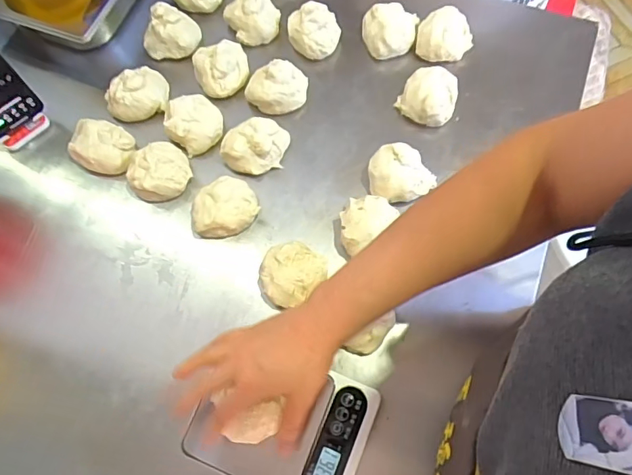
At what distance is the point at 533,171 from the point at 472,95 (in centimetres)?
32.9

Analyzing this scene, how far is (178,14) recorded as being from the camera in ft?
2.097

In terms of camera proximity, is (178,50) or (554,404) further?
(178,50)

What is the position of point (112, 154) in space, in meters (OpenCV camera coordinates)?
(-0.251, -0.101, 0.586)

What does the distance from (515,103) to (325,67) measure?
25.4cm

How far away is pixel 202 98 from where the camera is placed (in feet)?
1.991

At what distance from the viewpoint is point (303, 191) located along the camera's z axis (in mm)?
599

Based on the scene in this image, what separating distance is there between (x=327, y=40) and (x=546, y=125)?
0.379m

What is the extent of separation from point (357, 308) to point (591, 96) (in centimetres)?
90.5

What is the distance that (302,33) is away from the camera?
0.625 metres

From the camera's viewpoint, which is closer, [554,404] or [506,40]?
[554,404]

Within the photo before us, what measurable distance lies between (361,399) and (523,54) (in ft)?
1.636

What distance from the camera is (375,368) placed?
50.4 centimetres

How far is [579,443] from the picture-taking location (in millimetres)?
205

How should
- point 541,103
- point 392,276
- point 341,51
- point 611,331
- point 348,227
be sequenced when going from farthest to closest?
point 341,51
point 541,103
point 348,227
point 392,276
point 611,331

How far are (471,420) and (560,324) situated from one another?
169mm

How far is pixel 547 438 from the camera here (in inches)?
8.64

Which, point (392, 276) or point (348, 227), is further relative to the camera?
point (348, 227)

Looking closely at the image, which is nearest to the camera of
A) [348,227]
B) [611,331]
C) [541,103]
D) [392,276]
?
[611,331]

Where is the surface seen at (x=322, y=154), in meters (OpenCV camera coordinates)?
(0.009, -0.106, 0.606)

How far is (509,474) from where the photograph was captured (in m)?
0.236

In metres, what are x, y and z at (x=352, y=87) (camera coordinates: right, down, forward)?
(0.049, -0.200, 0.638)

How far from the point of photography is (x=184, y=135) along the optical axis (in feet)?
1.933
